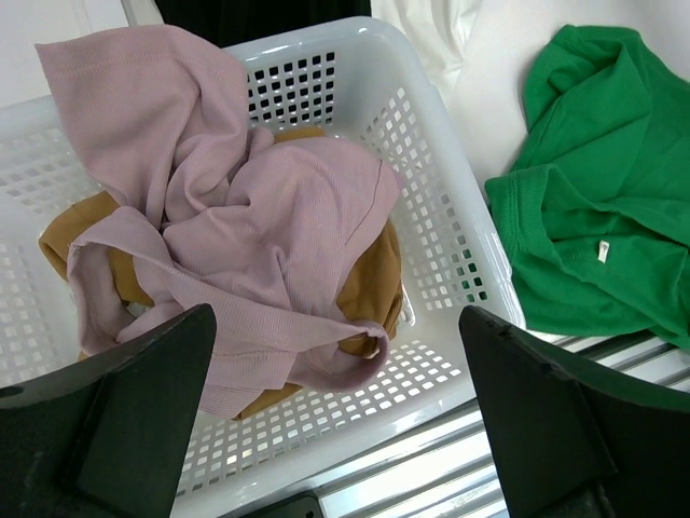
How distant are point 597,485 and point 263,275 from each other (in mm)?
206

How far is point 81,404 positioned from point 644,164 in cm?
47.8

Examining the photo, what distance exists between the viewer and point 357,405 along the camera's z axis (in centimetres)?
28.5

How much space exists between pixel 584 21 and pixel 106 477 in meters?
0.556

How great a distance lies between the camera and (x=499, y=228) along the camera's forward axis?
307 mm

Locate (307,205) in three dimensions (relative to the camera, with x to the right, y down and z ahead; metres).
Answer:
(-0.025, -0.037, 0.270)

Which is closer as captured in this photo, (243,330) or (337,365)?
(243,330)

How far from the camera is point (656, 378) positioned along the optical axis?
402mm

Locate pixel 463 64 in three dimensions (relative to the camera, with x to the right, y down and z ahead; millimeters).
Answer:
(116, -197, 414)

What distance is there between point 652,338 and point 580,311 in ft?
0.308

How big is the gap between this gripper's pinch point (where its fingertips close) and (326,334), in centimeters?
12.6

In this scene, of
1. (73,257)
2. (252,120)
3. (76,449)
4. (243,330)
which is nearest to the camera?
(76,449)

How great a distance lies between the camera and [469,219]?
27.5 cm

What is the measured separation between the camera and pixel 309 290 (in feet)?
0.883

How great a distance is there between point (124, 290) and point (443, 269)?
0.237 metres

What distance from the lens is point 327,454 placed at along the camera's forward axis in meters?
0.251

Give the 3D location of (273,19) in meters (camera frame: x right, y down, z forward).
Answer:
(-0.057, -0.189, 0.324)

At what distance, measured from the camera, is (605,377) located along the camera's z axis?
0.277 ft

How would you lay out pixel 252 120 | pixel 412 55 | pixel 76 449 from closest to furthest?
pixel 76 449
pixel 412 55
pixel 252 120

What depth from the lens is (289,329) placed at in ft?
0.828

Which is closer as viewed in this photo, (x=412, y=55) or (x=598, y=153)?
(x=412, y=55)

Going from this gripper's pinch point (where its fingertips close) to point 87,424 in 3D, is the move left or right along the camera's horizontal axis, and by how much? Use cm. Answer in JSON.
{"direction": "left", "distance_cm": 4.5}

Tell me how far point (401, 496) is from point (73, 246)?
316 mm

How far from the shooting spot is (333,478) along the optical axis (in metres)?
0.350

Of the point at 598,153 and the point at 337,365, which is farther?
the point at 598,153

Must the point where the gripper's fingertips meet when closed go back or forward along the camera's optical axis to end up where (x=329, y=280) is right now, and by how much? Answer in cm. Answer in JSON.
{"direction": "forward", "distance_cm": 13.1}

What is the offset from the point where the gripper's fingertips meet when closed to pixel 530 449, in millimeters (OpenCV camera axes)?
(45, 24, -52)
